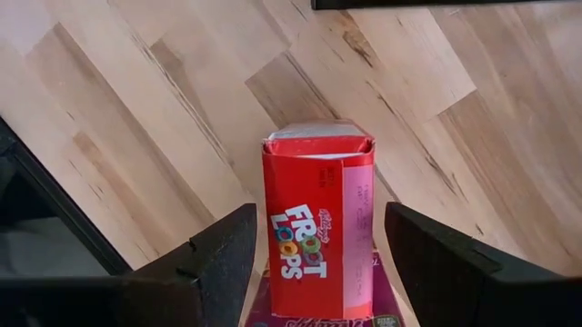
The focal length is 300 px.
[request] Is it the spot at pixel 143,128 or the spot at pixel 406,28 that's closer to the camera?
[a] the spot at pixel 406,28 [b] the spot at pixel 143,128
[reply] [a]
[request] How far is the spot at pixel 544,127 from where the picture was taken?
[a] 0.210 metres [b] 0.401 metres
[reply] [a]
[request] Depth of the spot at pixel 299,40 from the viewer?
[a] 0.074 metres [b] 0.211 metres [c] 0.125 metres [d] 0.356 metres
[reply] [b]
[request] Let me check the distance from the spot at pixel 544,127 to the spot at pixel 143,128.
[a] 0.106 metres [b] 0.063 metres [c] 0.179 metres [d] 0.302 metres
[reply] [d]
